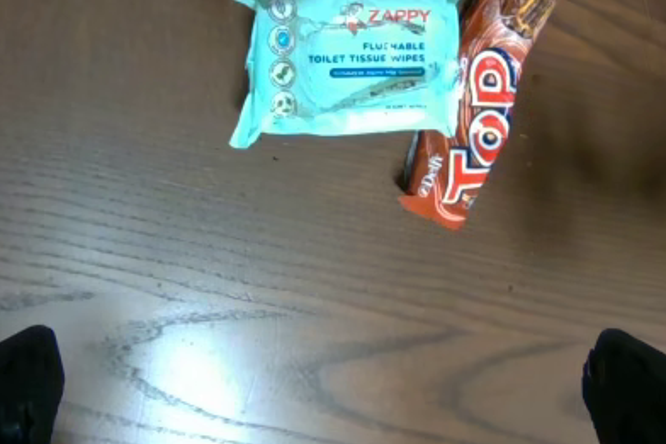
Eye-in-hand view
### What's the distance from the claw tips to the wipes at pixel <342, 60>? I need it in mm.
198 millimetres

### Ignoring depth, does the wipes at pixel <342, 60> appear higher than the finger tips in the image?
yes

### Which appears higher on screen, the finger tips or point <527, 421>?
the finger tips

